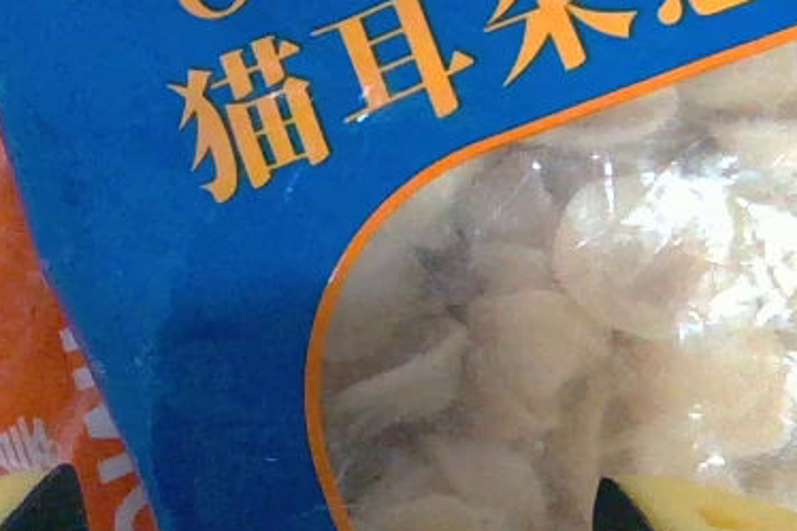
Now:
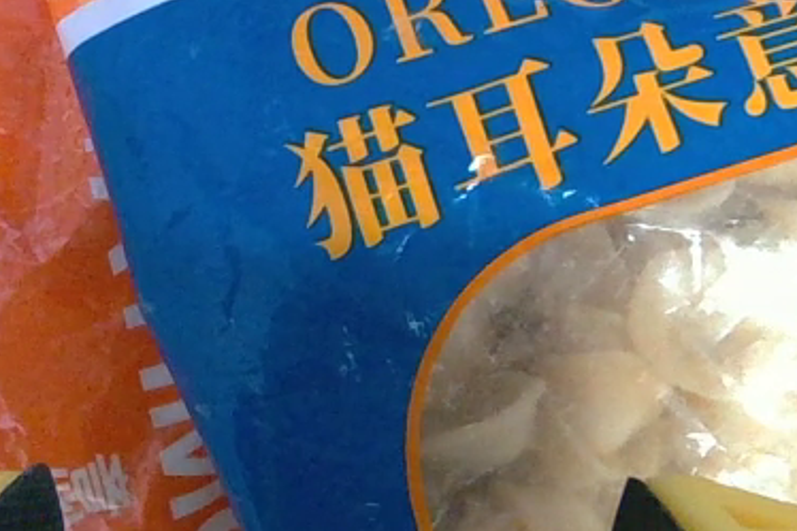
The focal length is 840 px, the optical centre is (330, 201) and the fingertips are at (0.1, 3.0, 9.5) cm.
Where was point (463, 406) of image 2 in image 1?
[367, 354]
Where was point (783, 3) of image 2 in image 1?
out of view
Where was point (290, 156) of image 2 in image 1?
[173, 97]
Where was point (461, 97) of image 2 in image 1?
[348, 22]
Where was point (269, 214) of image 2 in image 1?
[154, 158]
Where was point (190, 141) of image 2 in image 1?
[73, 87]
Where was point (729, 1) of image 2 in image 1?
out of view
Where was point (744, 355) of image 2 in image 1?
[669, 287]
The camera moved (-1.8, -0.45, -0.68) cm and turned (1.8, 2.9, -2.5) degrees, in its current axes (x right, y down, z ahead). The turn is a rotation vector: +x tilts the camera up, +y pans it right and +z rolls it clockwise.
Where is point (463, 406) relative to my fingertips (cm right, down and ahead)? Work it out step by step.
In image 1: (367, 354)
Lens distortion: small
Without the rotation = (367, 354) rotated by (-1.8, -2.9, 2.5) degrees = (317, 382)
Shift in x = 317 - 463 = -146 px
Pixels from centre = 317 - 330 = -13 px
Depth = (focal length * move right - pixels from centre * move ahead) / shift = (840 * (-1.8) - (-13) * (-0.68)) / (-146) = (-1512 - 8.84) / (-146) = -1520.84 / (-146) = 10.4 cm
Right of the camera = (x - centre x) * depth / focal length = (463 - 330) * 10.4 / 840 = 1.6 cm
Down from the camera = (y - centre y) * depth / focal length = (406 - 201) * 10.4 / 840 = 2.5 cm
From the fingertips = (right, down, depth) - fingertips = (1.6, 2.5, 10.4) - (0.1, 3.0, 9.5) = (1.5, -0.5, 0.9) cm
Would the fingertips close on that exact spot? maybe
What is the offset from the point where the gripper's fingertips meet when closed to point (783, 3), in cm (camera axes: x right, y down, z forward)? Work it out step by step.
In image 1: out of view, so can't triangulate
Depth: about 10.4 cm
Right of the camera = (x - centre x) * depth / focal length = (783 - 330) * 10.4 / 840 = 5.6 cm
Down from the camera = (y - centre y) * depth / focal length = (3 - 201) * 10.4 / 840 = -2.5 cm
From the fingertips = (right, down, depth) - fingertips = (5.6, -2.5, 10.4) - (0.1, 3.0, 9.5) = (5.5, -5.5, 0.9) cm
Would the fingertips close on that exact spot? no
